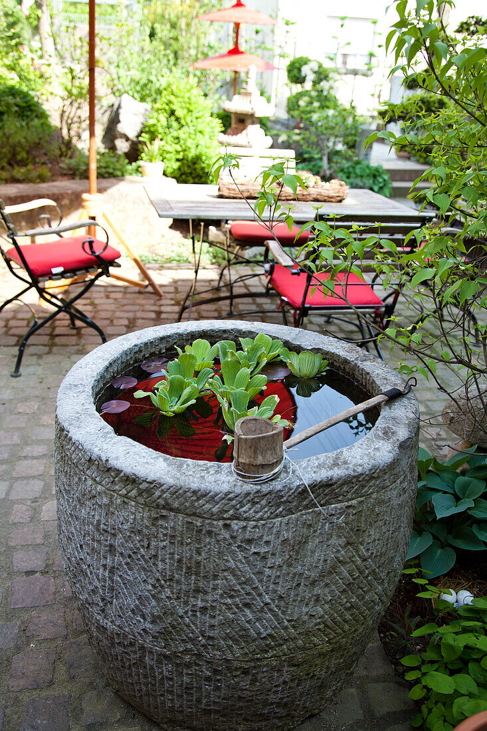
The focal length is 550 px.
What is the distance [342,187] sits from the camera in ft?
15.1

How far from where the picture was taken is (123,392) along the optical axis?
1960 mm

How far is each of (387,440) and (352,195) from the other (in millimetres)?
4056

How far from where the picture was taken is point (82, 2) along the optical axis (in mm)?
14898

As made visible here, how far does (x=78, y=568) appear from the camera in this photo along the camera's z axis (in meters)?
1.51

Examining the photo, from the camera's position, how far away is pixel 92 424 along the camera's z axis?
150cm

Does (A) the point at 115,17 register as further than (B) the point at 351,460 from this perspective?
Yes

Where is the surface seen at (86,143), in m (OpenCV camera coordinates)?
(-2.48, -3.50, 8.72)

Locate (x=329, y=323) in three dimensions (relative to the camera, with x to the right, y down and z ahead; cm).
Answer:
(74, -36, 476)

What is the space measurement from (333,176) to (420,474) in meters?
6.84

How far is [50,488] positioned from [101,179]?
4.97 m

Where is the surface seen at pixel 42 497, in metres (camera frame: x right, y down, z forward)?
(-0.96, 0.63, 2.64)

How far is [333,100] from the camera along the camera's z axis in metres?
9.09

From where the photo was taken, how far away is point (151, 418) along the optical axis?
6.08 feet

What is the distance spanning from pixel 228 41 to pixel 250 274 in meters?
11.4

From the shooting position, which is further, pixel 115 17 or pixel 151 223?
pixel 115 17

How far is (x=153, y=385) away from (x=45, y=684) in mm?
1040

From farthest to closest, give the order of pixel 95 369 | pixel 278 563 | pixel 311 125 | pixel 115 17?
1. pixel 115 17
2. pixel 311 125
3. pixel 95 369
4. pixel 278 563

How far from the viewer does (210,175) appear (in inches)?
73.2

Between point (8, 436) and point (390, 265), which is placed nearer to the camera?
point (390, 265)

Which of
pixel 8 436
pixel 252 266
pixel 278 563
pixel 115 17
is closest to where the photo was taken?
pixel 278 563

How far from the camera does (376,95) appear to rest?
44.9ft

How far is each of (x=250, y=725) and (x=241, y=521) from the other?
754mm
